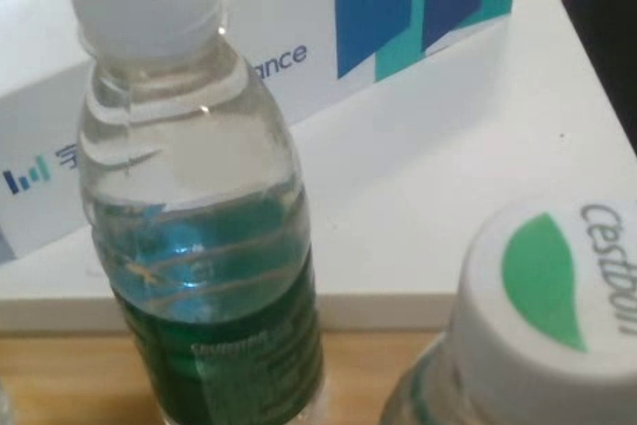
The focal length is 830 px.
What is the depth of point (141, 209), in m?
0.196
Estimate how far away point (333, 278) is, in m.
0.364
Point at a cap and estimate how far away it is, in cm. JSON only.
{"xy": [126, 31], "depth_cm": 17.1}
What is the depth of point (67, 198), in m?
0.372
